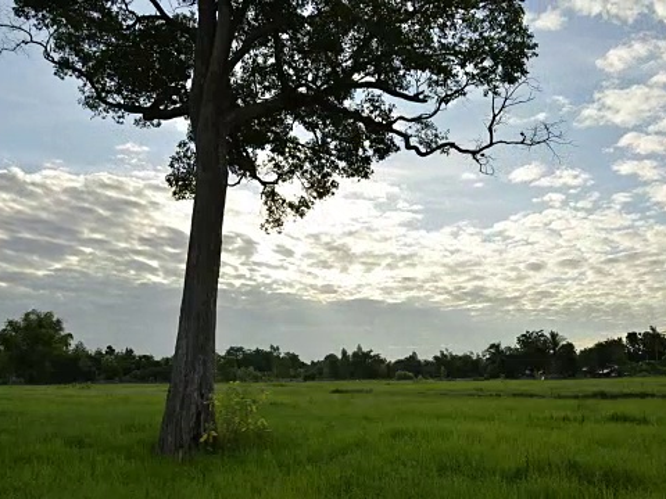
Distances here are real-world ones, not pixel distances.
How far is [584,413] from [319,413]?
886cm

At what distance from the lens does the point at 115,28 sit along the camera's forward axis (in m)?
15.7

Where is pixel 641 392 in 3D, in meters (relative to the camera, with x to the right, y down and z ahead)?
(17.17, 7.99, 37.73)

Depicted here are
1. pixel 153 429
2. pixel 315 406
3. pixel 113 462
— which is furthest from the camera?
pixel 315 406

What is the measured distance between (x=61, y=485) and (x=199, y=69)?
8.77 m

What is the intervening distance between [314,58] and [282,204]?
531 centimetres

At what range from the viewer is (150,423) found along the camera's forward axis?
1825cm

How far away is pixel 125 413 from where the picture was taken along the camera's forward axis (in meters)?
23.2

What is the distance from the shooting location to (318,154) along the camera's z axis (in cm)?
1836

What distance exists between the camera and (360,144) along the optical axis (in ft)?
57.1

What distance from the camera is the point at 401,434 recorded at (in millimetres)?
15487

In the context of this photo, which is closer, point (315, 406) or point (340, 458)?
point (340, 458)

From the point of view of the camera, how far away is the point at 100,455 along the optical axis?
11.8 meters

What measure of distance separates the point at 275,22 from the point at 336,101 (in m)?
2.23

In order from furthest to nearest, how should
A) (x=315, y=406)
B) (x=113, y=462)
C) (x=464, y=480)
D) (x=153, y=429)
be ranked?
(x=315, y=406), (x=153, y=429), (x=113, y=462), (x=464, y=480)

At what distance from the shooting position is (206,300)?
42.1 feet

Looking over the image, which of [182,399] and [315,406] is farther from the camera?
[315,406]

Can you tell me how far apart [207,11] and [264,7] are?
1405mm

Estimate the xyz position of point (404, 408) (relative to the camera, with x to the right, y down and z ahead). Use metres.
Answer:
(2.82, 6.28, 26.74)

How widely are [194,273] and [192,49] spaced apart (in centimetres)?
685

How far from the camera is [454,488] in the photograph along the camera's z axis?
29.1 feet

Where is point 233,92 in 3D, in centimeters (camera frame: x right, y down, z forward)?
(-262, -415, 1780)
